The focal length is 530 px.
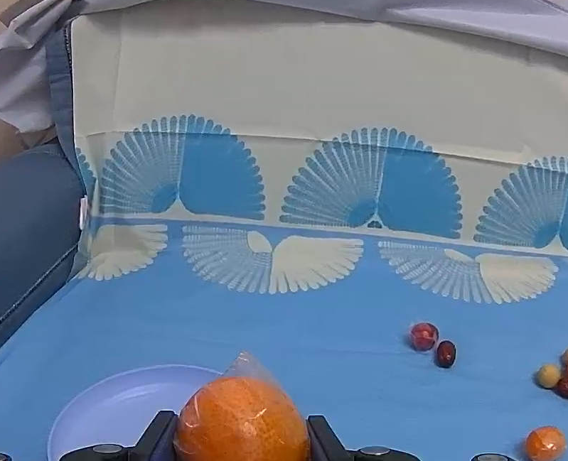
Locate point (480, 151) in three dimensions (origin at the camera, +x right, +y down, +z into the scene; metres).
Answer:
(0.298, -0.126, 0.769)

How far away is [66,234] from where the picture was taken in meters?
0.765

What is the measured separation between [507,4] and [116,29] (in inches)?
23.99

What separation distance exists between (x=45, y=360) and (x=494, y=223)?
0.669m

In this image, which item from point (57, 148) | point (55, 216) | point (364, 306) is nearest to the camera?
point (364, 306)

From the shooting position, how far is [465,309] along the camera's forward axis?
0.655 metres

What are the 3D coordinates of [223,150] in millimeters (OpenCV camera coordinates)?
(-91, -124, 810)

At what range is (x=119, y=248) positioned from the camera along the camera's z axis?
32.29 inches

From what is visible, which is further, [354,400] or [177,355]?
[177,355]

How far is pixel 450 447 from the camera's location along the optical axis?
441mm

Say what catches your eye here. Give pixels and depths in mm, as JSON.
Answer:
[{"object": "wrapped orange", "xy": [243, 442], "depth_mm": 112}]

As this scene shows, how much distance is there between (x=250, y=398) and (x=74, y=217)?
0.747 metres

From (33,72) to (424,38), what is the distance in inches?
25.17

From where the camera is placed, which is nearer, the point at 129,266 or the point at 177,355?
the point at 177,355

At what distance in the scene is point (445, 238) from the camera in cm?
80.5

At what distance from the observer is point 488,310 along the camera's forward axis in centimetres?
64.8

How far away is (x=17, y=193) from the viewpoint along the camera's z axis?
698 mm

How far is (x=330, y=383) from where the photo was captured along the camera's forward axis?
533mm
